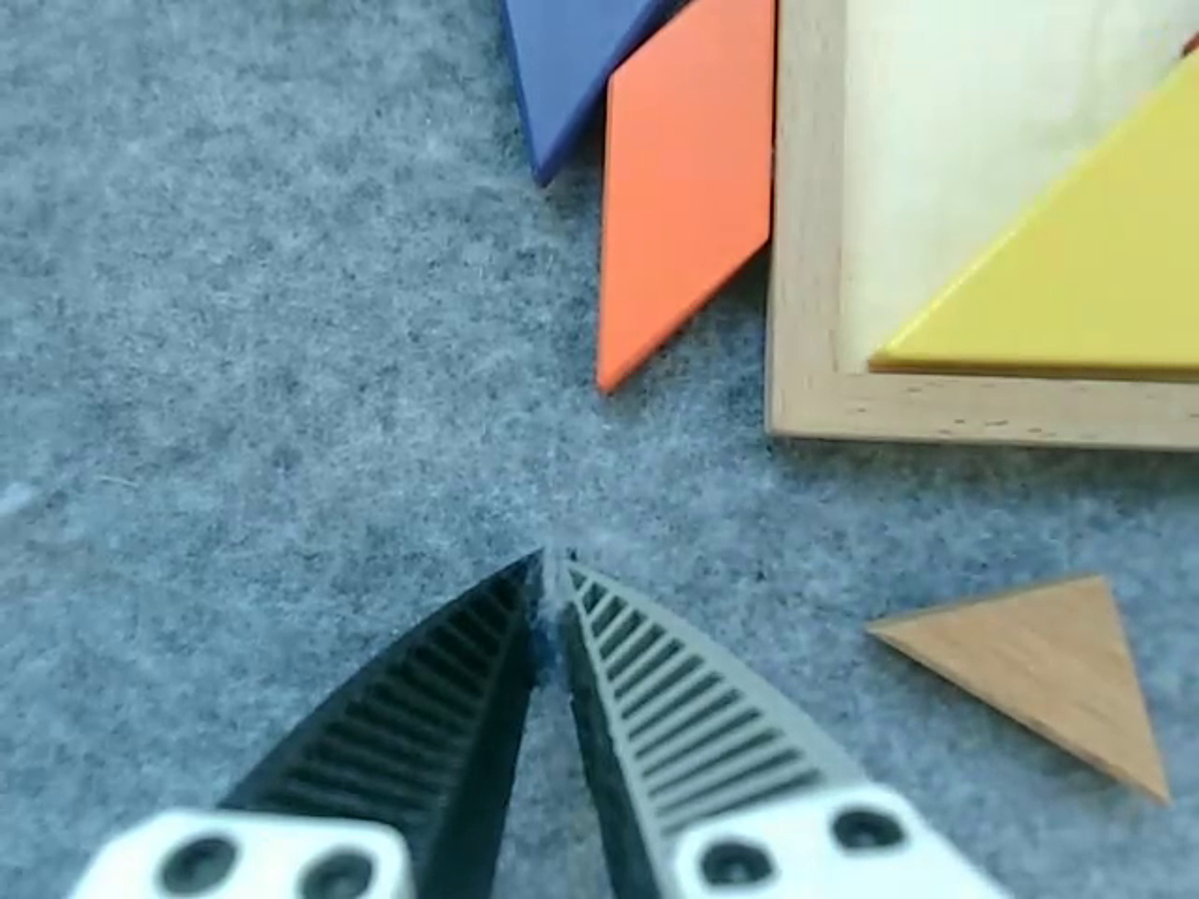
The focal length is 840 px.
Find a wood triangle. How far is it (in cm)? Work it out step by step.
Position in the image: (1029, 656)
Edge pixels: (1013, 720), (1099, 575)
Size in pixels = √((1099 - 1013)² + (720 - 575)²) = 169 px
True size ≈ 2.4 cm
Distance from the camera = focal length × true size / size in pixels = 840 × 2.4 / 169 = 11.9 cm
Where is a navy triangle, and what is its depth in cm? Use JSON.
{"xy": [572, 57], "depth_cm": 12.5}
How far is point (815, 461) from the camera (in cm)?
12.9
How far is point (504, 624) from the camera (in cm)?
10.8
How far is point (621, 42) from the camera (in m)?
0.12
